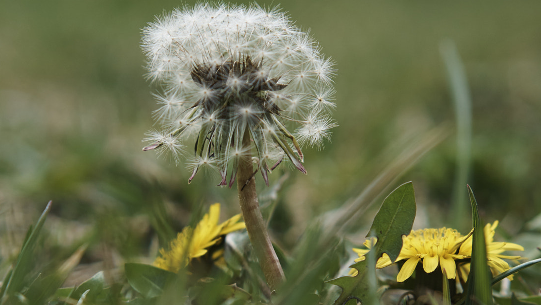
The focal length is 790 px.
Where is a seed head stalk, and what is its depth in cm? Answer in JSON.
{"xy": [257, 221], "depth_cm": 15.0}
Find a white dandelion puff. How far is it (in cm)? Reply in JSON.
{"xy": [236, 86], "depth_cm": 14.3}
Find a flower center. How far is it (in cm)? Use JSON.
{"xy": [236, 86], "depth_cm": 14.3}
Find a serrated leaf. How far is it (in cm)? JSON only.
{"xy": [386, 242], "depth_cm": 16.0}
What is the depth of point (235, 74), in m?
0.145
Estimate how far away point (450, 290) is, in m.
0.158
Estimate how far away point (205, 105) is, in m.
0.146
